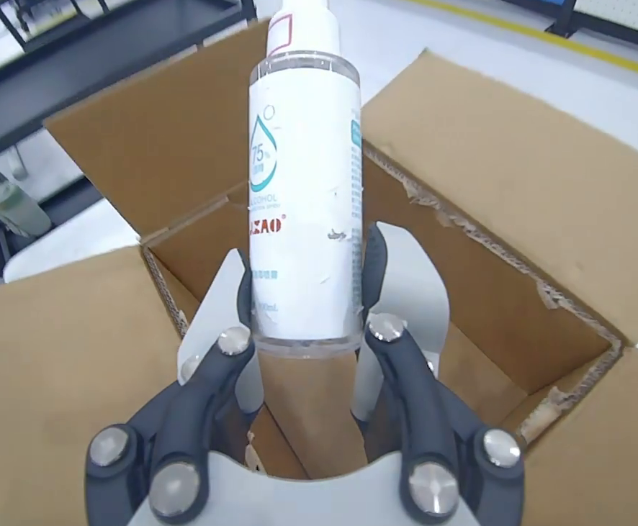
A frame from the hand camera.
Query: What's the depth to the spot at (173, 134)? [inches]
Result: approximately 10.1 in
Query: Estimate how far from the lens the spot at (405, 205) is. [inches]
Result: approximately 13.1 in
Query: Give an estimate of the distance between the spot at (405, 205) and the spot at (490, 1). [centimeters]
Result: approximately 242.7 cm
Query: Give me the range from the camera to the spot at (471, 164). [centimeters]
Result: approximately 28.8 cm
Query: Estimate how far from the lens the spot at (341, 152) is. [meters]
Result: approximately 0.102 m
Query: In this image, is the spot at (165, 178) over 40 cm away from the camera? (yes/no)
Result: no
